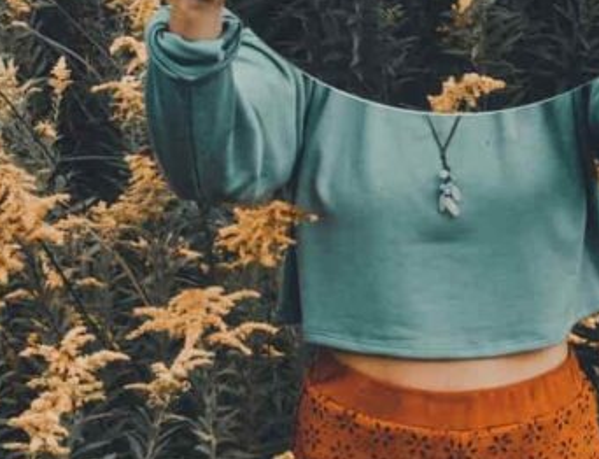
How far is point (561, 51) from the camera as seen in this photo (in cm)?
200

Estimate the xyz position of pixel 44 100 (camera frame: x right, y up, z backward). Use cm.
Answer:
(-71, 36, -414)

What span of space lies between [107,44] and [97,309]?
102 cm

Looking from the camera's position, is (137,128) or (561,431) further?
(137,128)

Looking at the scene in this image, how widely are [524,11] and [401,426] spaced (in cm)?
71

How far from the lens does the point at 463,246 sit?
226cm

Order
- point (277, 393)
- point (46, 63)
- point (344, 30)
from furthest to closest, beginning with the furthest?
point (46, 63), point (277, 393), point (344, 30)

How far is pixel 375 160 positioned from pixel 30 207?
63 cm

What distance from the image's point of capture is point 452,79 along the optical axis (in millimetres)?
1989

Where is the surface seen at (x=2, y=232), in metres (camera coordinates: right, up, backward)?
(-0.50, 0.00, -2.53)

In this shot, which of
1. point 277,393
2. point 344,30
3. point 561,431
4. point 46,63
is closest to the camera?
point 344,30

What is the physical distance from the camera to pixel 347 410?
2.36m

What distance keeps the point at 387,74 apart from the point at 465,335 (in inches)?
19.4

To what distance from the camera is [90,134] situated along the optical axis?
4.16 meters

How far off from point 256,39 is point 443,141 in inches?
13.5

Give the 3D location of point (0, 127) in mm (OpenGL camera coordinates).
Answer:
(-629, 219, -3143)

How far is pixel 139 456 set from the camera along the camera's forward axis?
2.46 metres

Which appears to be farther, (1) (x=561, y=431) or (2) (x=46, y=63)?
(2) (x=46, y=63)

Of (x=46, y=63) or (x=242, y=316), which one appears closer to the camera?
(x=242, y=316)

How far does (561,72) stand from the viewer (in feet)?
6.56

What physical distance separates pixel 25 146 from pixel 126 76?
0.85 feet

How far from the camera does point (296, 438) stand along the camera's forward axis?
2.51m

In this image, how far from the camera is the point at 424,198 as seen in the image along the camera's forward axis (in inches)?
88.1
